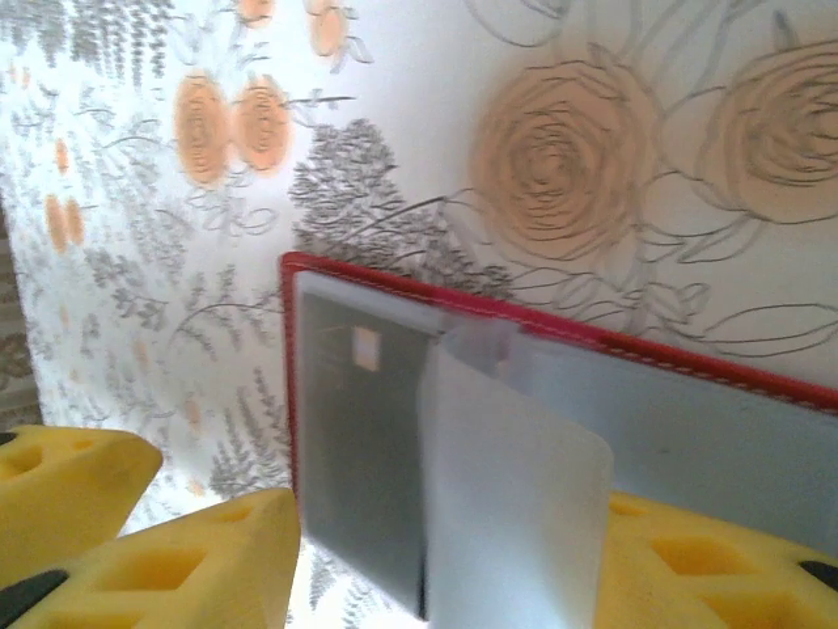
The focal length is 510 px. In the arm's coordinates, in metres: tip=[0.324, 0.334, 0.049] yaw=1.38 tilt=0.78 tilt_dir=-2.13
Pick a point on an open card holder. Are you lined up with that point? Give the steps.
Open card holder: pixel (524, 321)
Where the gripper would land if it went straight down: (498, 465)
Gap right in the image ≈ -0.002 m
Gap up in the image ≈ 0.029 m
Image right, in the arm's axes = (cos(yaw), sin(yaw)) = (cos(1.38), sin(1.38)) = (0.190, 0.982)
Image up, in the arm's axes = (-sin(yaw), cos(yaw)) = (-0.982, 0.190)
Move = gap right * image right + gap up * image up = -0.002 * (0.190, 0.982) + 0.029 * (-0.982, 0.190) = (-0.029, 0.004) m
Target = tip + move = (0.324, 0.334) + (-0.029, 0.004) = (0.295, 0.338) m
Distance to move = sqrt((-0.029)^2 + 0.004^2) = 0.029 m
Lined up (within 0.02 m)? 0.029 >= 0.02, so no
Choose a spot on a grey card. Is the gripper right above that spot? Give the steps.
Grey card: pixel (362, 460)
Where the gripper would land if it went straight down: (498, 465)
Gap right in the image ≈ -0.050 m
Gap up in the image ≈ -0.016 m
Image right, in the arm's axes = (cos(yaw), sin(yaw)) = (cos(1.38), sin(1.38)) = (0.190, 0.982)
Image up, in the arm's axes = (-sin(yaw), cos(yaw)) = (-0.982, 0.190)
Move = gap right * image right + gap up * image up = -0.050 * (0.190, 0.982) + (-0.016) * (-0.982, 0.190) = (0.006, -0.052) m
Target = tip + move = (0.324, 0.334) + (0.006, -0.052) = (0.330, 0.282) m
Distance to move = sqrt(0.006^2 + (-0.052)^2) = 0.052 m
Lined up (within 0.02 m)? 0.052 >= 0.02, so no
